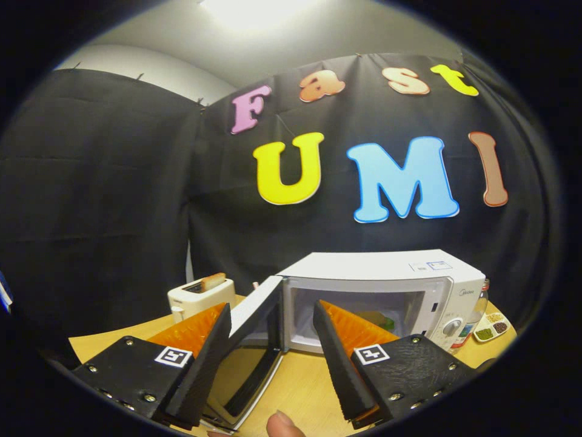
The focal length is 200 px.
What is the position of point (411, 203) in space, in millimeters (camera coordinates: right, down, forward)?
(362, -56, 518)

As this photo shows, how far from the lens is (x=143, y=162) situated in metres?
0.751

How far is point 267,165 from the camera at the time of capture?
0.769 meters

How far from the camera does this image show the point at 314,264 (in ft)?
1.457

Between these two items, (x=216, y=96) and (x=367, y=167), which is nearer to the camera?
(x=367, y=167)

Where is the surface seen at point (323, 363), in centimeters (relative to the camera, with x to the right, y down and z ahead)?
(8.2, 36.5, 32.1)

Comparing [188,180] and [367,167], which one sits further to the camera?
[188,180]

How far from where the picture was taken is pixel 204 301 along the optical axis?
0.424 meters

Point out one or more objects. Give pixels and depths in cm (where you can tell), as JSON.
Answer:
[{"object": "table", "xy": [304, 388]}, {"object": "microwave", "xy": [383, 291], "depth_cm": 29.0}]

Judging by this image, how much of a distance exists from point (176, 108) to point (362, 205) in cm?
123.4

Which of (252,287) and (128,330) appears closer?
(128,330)

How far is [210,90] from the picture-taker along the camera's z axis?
5.355ft

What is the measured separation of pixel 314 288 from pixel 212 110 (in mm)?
1276

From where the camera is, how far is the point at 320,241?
2.175 ft

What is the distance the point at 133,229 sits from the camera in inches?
27.43

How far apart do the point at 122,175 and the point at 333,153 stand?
924mm

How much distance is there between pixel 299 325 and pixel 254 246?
0.454 metres

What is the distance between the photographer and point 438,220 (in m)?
0.476
